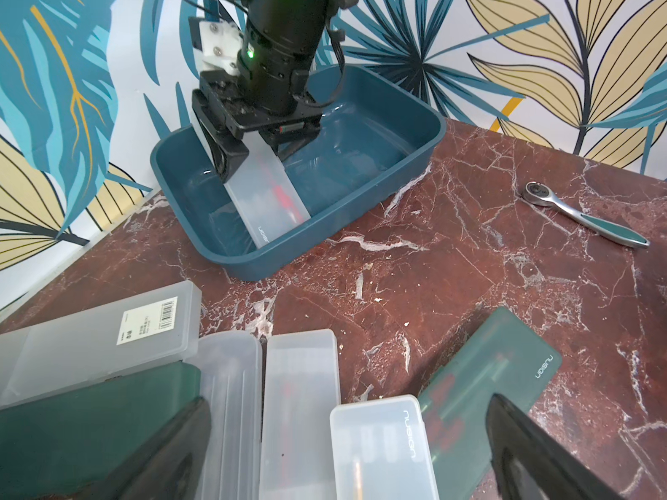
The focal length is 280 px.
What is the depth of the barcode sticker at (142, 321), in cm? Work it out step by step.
Real span ≈ 5.6 cm
Edge pixels: (119, 328), (175, 312)
Span in pixels = √((175 - 119)² + (328 - 312)²) = 58 px
Distance = focal length × real span / span in pixels = 280 × 5.6 / 58 = 27.0 cm
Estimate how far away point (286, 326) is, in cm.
31.7
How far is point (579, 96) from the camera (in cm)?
45.2
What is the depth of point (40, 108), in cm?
32.7
